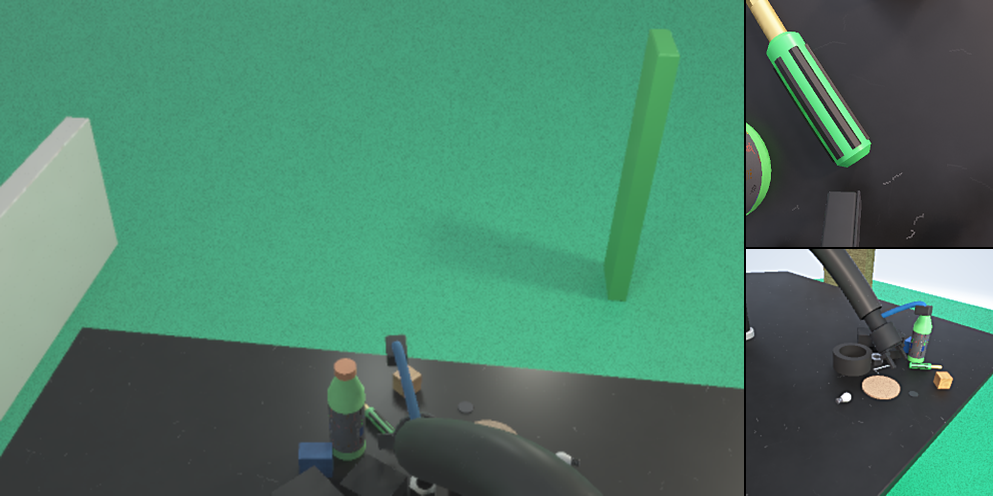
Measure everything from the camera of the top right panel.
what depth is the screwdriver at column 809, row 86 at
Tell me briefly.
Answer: 14.3 centimetres.
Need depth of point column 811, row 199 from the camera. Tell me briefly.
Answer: About 15.9 centimetres.
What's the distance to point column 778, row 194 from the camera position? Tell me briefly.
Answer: 15.9 centimetres.
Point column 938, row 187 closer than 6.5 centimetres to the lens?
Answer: No
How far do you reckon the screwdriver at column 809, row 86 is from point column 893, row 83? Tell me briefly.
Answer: Straight line: 4.1 centimetres.
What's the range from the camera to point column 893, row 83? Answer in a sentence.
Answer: Point column 893, row 83 sits about 16.2 centimetres away.
